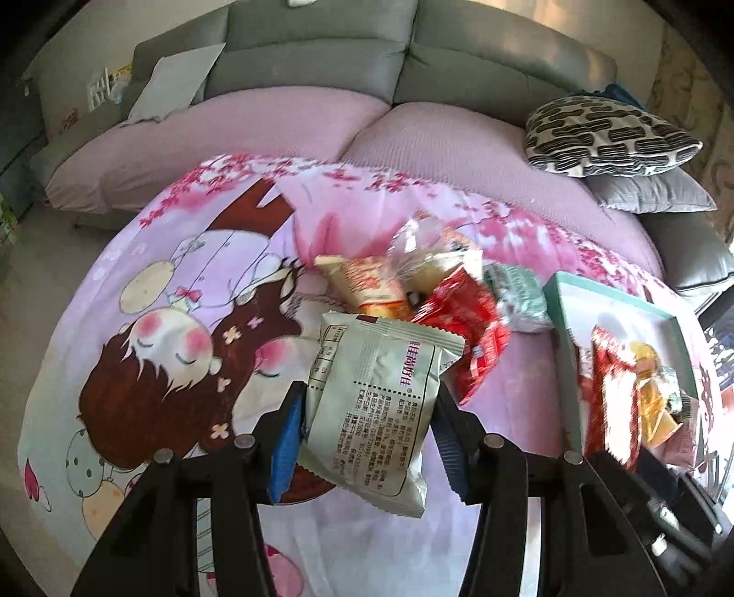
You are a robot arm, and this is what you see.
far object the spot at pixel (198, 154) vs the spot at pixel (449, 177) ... the spot at pixel (198, 154)
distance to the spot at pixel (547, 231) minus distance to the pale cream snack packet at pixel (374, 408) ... 0.209 m
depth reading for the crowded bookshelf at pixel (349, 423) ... no crowded bookshelf in this image
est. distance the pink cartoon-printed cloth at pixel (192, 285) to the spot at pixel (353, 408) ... 0.192 m
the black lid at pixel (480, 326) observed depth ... black lid not found
